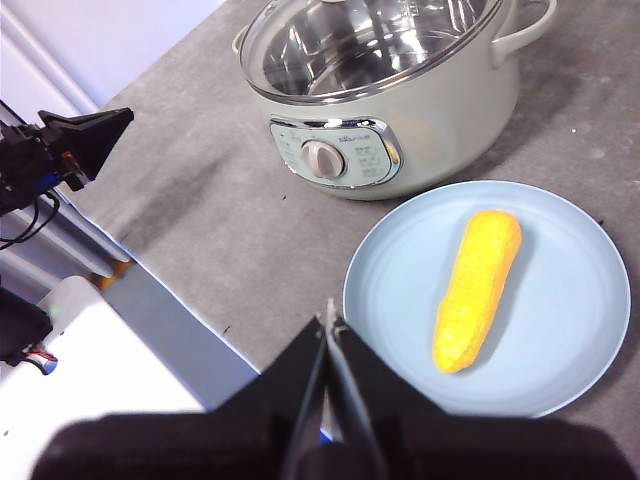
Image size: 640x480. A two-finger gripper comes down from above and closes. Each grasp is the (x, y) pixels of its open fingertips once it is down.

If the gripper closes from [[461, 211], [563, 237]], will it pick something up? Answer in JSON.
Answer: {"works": false, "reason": "slips"}

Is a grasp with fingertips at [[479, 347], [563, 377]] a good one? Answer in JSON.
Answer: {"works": false, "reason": "finger_hits_object"}

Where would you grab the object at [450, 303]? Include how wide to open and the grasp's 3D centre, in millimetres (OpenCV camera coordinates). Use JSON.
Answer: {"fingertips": [[440, 288], [516, 309]], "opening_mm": 57, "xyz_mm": [112, 45, 341]}

